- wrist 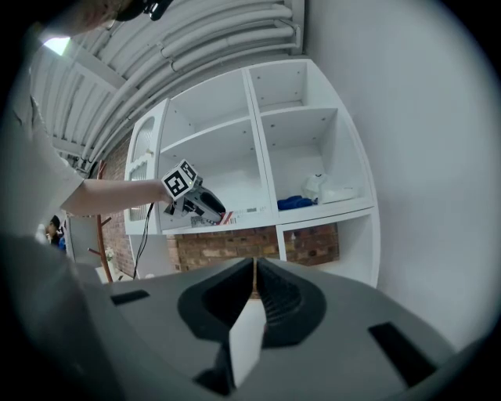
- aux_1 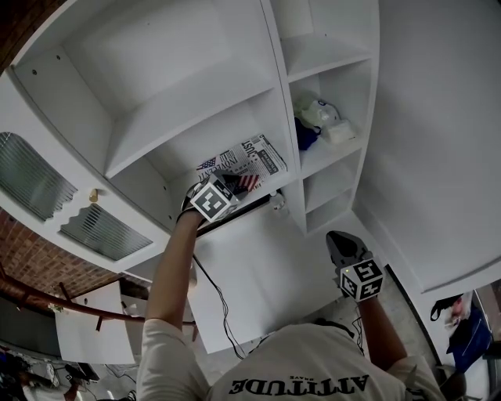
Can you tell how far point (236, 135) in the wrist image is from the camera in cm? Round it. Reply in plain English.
The camera is 40 cm from point (236, 135) in the wrist image.
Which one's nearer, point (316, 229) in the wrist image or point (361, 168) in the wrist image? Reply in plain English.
Point (361, 168) in the wrist image.
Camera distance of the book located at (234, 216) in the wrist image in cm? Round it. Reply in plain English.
Close to 35 cm.
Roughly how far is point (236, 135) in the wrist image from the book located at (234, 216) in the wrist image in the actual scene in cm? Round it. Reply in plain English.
I'd say 29 cm.
